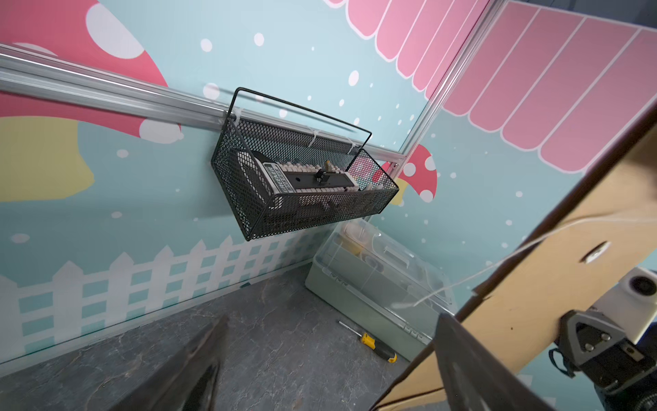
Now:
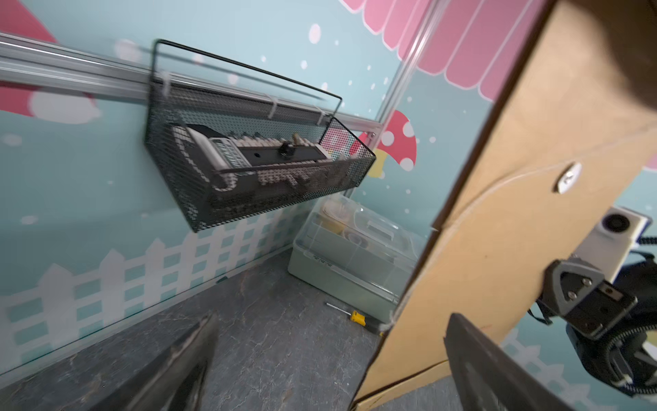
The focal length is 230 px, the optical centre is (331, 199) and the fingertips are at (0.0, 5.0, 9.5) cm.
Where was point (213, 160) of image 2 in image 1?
[266, 182]
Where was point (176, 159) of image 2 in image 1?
[237, 178]
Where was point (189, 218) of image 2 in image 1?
[244, 229]
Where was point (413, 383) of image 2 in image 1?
[425, 399]
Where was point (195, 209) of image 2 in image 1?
[248, 221]
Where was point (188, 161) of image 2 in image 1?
[247, 181]
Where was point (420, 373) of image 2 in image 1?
[428, 392]
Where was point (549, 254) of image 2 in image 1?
[568, 306]
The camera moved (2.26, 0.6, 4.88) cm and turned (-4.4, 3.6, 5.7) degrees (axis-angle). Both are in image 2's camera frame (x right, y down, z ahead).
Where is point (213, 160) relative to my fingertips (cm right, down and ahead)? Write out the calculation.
In image 1: (266, 182)
Lens distortion: small
Corrected for the turn = (266, 182) rotated by (4.4, -3.6, -5.7) degrees = (247, 171)
Disparity in x = 247 - 213 = 34 px
Pixels from centre = 247 - 331 = -84 px
Depth = (focal length * move right - pixels from centre * move ahead) / disparity = (230 * 2.26 - (-84) * 4.88) / 34 = (519.8 - (-409.92)) / 34 = 929.72 / 34 = 27.3 cm
Right of the camera ~ -14.0 cm
Down from the camera ~ -4.4 cm
Offset = (right, down, depth) - fingertips = (-14.0, -4.4, 27.3) - (0.0, 5.0, 9.5) = (-14.0, -9.4, 17.8) cm
Between the fingers? no
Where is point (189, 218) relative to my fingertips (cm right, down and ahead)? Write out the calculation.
In image 1: (244, 229)
Lens distortion: small
Corrected for the turn = (244, 229) rotated by (4.4, -3.6, -5.7) degrees = (231, 221)
Disparity in x = 231 - 189 = 42 px
Pixels from centre = 231 - 331 = -100 px
Depth = (focal length * move right - pixels from centre * move ahead) / disparity = (230 * 2.26 - (-100) * 4.88) / 42 = (519.8 - (-488)) / 42 = 1007.8 / 42 = 24.0 cm
Right of the camera ~ -14.9 cm
Down from the camera ~ 1.8 cm
Offset = (right, down, depth) - fingertips = (-14.9, 1.8, 24.0) - (0.0, 5.0, 9.5) = (-14.9, -3.2, 14.5) cm
Between the fingers? no
